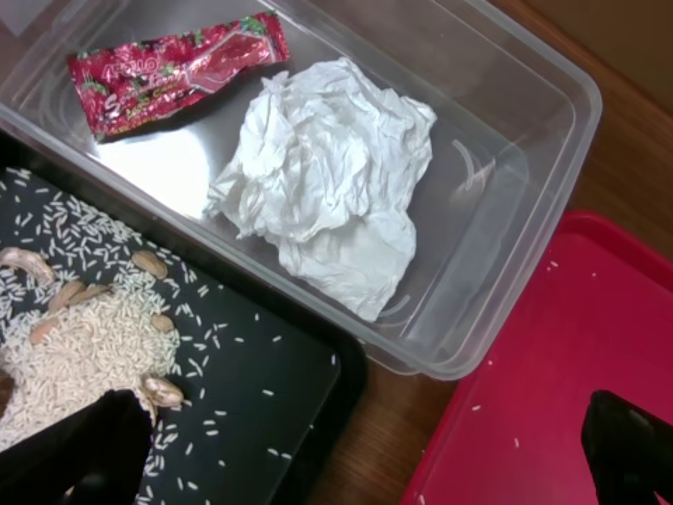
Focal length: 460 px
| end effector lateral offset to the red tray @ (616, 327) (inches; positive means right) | 7 |
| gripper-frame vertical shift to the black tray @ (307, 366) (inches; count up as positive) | -5 |
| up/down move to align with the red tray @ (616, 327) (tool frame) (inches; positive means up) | -5 |
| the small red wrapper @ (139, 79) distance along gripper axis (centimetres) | 24 |
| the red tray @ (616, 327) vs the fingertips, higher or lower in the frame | higher |
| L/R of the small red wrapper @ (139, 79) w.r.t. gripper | left |
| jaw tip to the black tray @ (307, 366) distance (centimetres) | 20 |
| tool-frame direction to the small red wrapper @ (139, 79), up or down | up |
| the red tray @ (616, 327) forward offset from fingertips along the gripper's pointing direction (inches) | 8 |
